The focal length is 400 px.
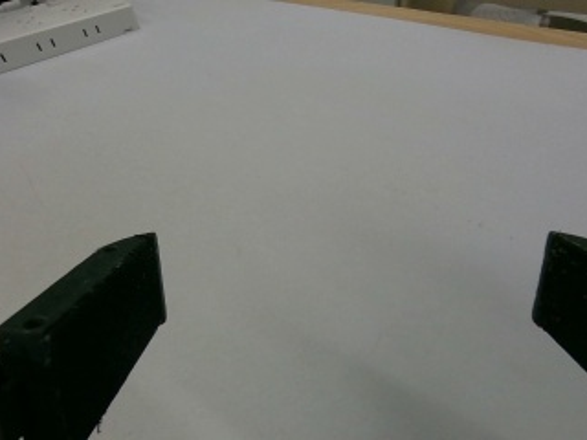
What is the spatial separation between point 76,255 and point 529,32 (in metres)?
0.44

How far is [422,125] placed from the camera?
0.25 meters

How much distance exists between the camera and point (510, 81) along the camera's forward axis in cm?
28.3

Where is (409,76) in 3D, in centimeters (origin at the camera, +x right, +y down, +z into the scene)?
(9.0, -11.1, 30.3)

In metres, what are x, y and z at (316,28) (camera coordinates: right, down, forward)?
(0.023, -0.188, 0.389)

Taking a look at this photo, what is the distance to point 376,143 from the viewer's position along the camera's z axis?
0.24 m

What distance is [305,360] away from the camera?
150mm

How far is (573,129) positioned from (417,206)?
0.12m

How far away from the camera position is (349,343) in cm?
15.3

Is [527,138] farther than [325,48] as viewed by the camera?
No

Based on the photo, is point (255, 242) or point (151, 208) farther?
point (151, 208)

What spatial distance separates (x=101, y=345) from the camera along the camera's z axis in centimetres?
7.2

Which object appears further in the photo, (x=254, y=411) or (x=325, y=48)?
(x=325, y=48)

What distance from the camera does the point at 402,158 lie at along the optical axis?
23.1cm

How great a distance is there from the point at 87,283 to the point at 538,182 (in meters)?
0.22

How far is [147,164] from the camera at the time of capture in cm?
25.1

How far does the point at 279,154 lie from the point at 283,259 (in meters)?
0.08

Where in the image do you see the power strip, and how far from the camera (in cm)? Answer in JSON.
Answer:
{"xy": [24, 37], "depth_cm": 37.3}
